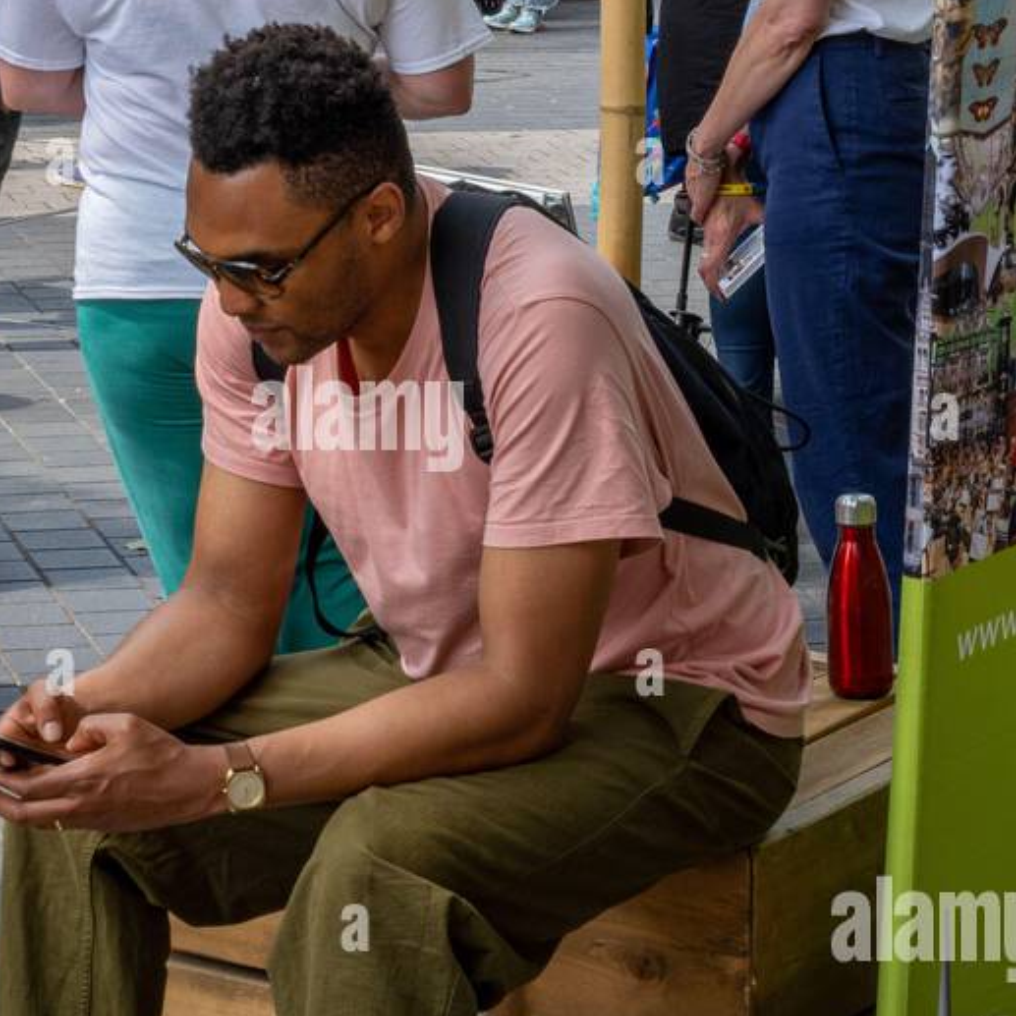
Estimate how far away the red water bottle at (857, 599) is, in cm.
436.1
